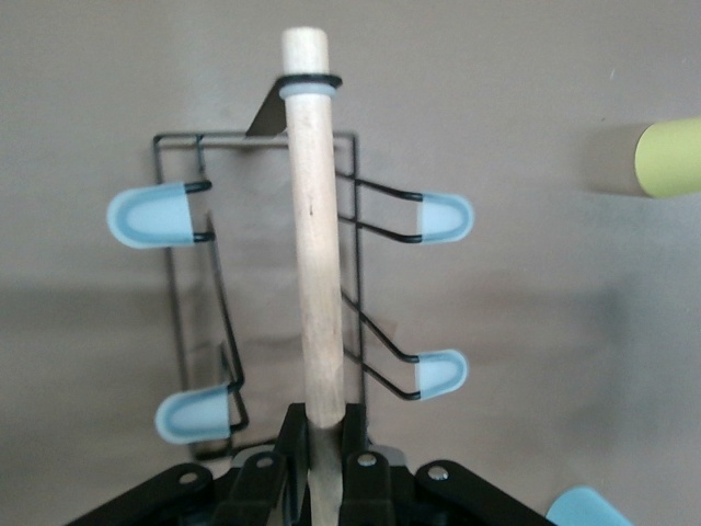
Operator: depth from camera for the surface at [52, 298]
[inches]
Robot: Somewhere near 10.9 inches.
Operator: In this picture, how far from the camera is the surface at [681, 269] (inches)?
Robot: Roughly 17.5 inches.
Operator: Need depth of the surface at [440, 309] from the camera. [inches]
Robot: 14.3 inches.
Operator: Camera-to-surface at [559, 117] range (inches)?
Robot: Estimated at 15.1 inches.
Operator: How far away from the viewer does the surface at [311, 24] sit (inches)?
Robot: The camera is 12.3 inches from the surface at [311, 24].
